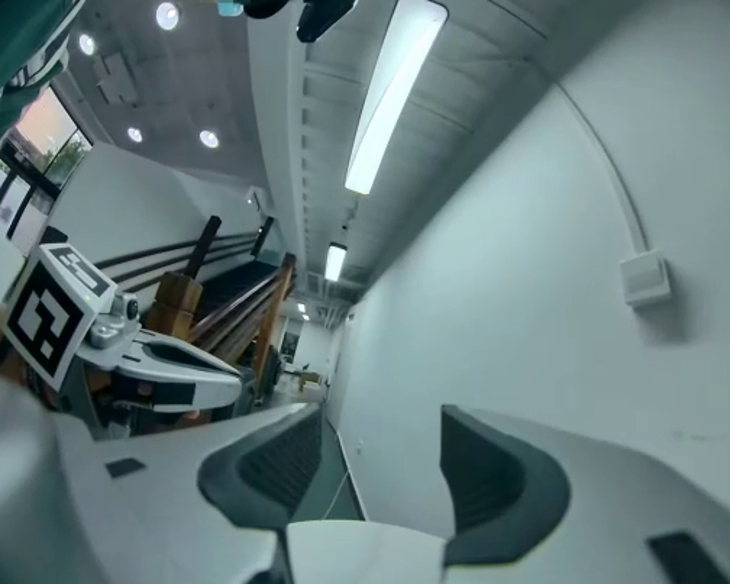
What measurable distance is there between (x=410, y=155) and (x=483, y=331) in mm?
1378

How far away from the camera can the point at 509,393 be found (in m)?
0.496

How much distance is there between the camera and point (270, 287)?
2.520 meters

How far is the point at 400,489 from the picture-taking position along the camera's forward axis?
838mm

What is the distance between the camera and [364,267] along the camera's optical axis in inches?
139.81

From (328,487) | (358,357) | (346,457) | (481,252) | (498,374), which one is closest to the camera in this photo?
(498,374)

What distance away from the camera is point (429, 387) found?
92.7 centimetres

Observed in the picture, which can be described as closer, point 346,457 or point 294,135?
point 294,135

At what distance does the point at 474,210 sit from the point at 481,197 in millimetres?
71

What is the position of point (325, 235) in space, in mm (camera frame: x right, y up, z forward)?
(-536, 753, 2870)

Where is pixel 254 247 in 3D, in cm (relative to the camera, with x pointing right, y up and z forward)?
(-238.9, 96.6, 445.2)

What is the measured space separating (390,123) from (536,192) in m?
0.776

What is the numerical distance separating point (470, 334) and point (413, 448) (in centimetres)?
61.0

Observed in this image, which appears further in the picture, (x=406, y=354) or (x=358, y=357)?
(x=358, y=357)

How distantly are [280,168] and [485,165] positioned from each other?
4.781ft

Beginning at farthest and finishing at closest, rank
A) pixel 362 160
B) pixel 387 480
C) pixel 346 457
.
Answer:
pixel 346 457 → pixel 362 160 → pixel 387 480

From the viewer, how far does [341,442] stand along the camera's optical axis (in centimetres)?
231.4

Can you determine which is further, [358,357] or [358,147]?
[358,357]

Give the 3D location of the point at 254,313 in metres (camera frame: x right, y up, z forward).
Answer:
(-1.233, -0.237, 2.311)

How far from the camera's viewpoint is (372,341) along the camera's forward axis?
2189mm

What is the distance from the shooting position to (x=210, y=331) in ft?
4.663

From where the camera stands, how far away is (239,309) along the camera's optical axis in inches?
71.72

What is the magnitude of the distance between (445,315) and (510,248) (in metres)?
0.438
